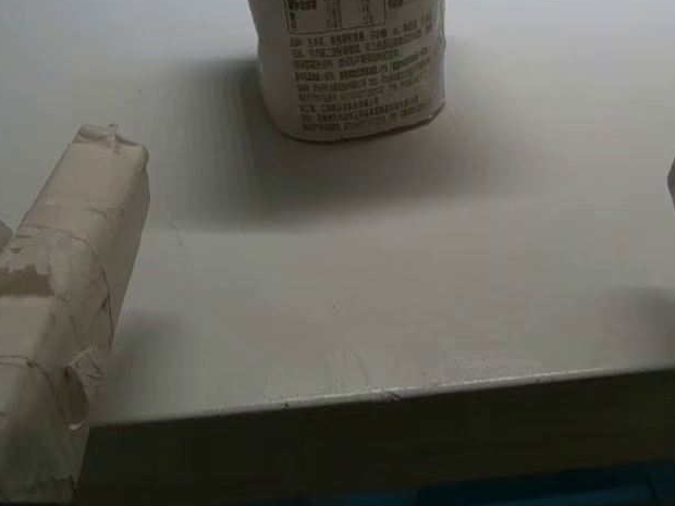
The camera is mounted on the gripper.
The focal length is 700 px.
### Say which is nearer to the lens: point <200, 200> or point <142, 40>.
point <200, 200>

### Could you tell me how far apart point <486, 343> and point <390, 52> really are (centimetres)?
~7.4 cm

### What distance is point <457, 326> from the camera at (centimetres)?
~14.0 cm

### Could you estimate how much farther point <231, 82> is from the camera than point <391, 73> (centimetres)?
~3.5 cm

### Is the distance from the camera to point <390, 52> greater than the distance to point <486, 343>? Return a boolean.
true

